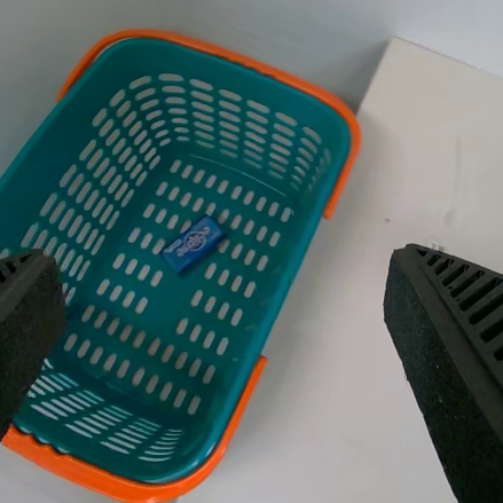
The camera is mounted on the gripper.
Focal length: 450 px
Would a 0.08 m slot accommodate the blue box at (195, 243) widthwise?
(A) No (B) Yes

B

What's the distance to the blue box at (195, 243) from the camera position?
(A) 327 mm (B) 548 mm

B

